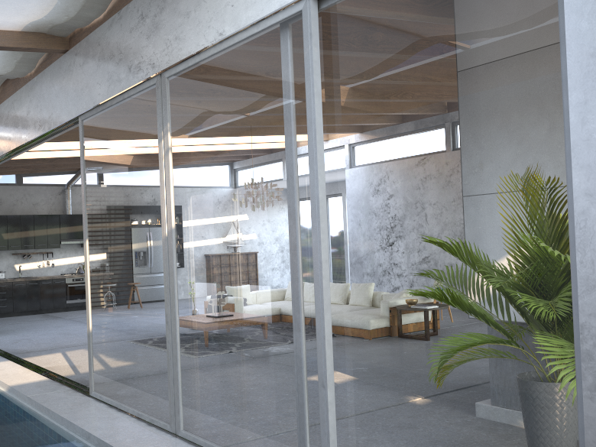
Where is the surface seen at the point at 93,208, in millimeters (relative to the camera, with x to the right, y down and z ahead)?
(-1926, -137, 6325)

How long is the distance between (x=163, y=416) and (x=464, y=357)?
118 inches

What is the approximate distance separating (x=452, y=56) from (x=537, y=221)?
83 cm

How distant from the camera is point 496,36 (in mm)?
2828

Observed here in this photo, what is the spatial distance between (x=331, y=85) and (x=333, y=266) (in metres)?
0.97

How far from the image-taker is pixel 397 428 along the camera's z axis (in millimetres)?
3314

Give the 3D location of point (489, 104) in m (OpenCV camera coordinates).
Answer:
(0.80, -0.50, 2.86)

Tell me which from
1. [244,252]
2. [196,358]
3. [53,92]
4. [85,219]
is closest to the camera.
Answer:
[244,252]

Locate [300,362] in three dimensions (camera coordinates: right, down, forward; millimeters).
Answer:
(14, 780, 3792)

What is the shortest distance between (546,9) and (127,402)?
15.1ft

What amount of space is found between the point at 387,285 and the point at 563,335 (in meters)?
0.95

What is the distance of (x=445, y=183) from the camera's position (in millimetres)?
3054

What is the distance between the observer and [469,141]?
294 cm

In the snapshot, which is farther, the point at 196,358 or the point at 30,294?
the point at 30,294

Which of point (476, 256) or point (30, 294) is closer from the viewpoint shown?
point (476, 256)

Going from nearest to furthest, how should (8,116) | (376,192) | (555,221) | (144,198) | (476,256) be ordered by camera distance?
(555,221), (476,256), (376,192), (144,198), (8,116)

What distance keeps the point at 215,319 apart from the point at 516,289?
2321mm

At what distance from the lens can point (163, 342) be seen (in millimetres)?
5192

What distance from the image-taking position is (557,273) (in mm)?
2624

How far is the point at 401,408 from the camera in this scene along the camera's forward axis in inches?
130

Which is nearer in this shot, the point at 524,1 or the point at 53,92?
the point at 524,1

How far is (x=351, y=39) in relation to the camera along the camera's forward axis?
353cm

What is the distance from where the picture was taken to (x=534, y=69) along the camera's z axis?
269cm
